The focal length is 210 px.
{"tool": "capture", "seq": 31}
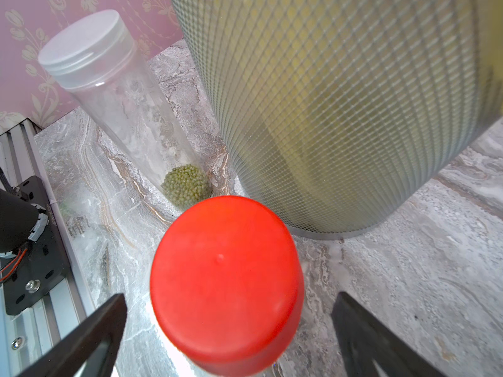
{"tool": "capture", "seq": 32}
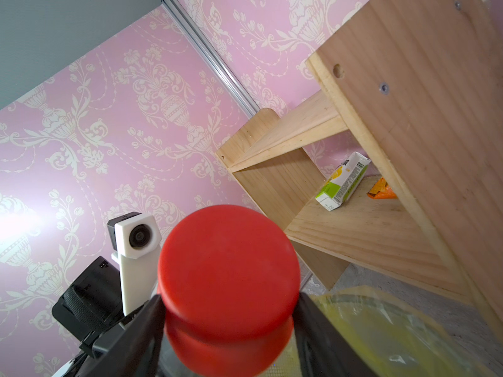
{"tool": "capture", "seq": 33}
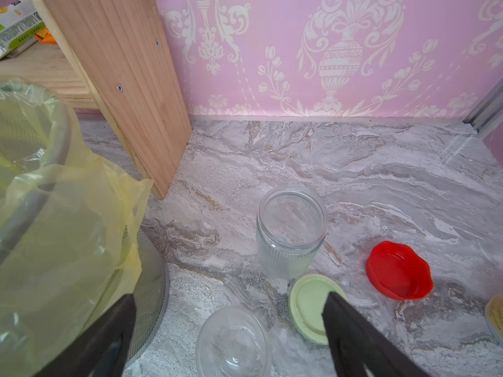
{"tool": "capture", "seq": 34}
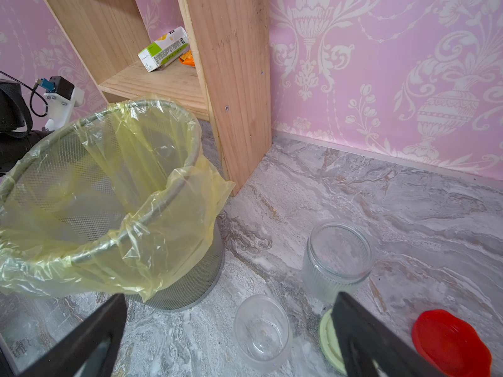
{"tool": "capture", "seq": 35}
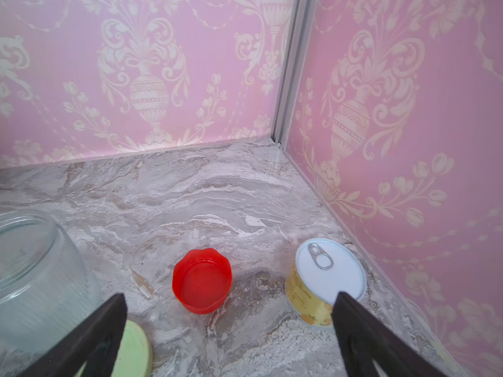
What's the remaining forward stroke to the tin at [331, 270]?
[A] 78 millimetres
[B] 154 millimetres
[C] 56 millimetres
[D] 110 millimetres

[D] 110 millimetres

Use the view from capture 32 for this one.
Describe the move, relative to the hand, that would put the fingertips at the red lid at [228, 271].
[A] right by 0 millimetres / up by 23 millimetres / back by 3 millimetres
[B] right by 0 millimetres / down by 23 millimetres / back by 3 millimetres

[A] right by 0 millimetres / up by 23 millimetres / back by 3 millimetres

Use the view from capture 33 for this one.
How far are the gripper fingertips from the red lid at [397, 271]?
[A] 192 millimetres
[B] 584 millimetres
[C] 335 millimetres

[C] 335 millimetres

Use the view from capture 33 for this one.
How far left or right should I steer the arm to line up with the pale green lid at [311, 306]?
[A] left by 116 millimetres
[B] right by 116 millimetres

[B] right by 116 millimetres

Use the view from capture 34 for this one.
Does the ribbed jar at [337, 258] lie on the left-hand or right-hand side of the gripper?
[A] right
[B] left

[A] right

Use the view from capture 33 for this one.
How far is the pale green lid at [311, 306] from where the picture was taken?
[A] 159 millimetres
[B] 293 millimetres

[B] 293 millimetres

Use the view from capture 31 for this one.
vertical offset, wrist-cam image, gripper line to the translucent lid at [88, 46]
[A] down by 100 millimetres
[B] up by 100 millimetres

[B] up by 100 millimetres

